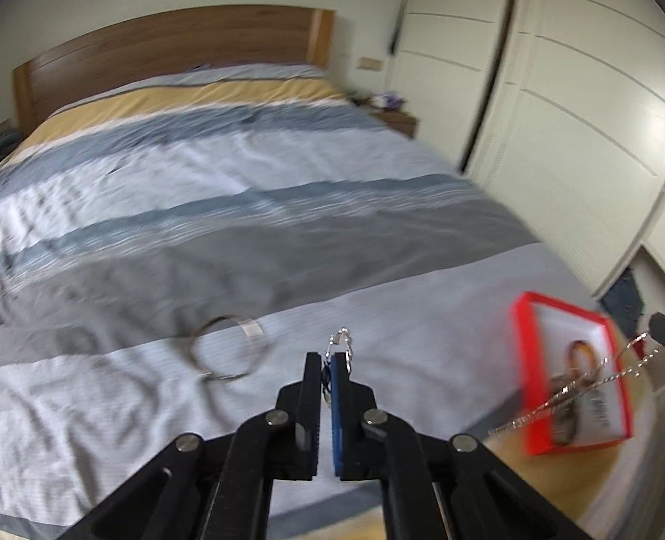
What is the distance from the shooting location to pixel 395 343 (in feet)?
0.91

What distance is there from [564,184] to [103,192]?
4.844 feet

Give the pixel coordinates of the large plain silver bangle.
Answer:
[229,349]

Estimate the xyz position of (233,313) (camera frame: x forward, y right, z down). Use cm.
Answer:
(27.9, -10.0, 4.3)

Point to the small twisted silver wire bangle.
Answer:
[342, 345]

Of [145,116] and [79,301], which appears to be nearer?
[79,301]

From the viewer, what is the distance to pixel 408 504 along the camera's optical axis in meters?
0.04

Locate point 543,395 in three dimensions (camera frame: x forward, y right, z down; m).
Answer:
(0.217, 0.218, 0.125)

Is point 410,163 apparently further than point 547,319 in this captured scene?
Yes

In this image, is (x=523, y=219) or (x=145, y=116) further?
(x=523, y=219)

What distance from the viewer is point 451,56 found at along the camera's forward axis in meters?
1.16

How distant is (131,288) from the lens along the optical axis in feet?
0.91

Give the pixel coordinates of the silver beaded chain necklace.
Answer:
(580, 387)

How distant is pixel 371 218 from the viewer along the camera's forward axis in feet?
1.42

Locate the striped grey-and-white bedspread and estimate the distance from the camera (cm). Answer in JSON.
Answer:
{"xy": [152, 232], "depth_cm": 35.3}

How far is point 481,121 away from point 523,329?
1.30 metres

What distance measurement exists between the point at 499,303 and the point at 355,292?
0.20 metres

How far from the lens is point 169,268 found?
1.007 feet

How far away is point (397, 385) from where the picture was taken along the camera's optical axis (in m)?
0.25

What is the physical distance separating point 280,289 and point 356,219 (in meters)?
0.18

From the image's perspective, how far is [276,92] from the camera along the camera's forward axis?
102.7cm
